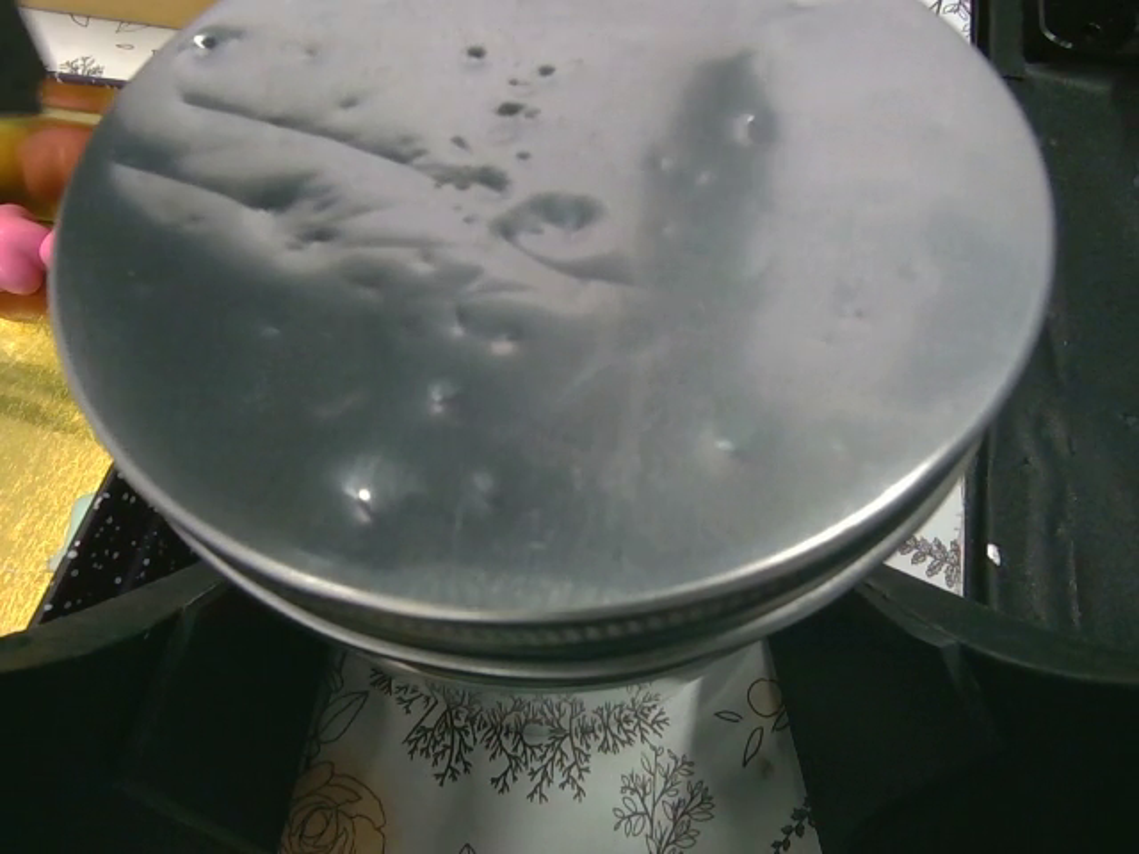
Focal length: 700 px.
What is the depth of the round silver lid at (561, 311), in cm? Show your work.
Physical size ≈ 7.9 cm
Edges: (54, 311), (1042, 311)
Size in the image = 1042 - 54 = 988 px
Distance from the camera = focal length × physical size / size in the image = 700 × 7.9 / 988 = 5.6 cm
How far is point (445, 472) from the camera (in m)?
0.050
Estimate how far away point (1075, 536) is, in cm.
15.6
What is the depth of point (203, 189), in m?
0.060
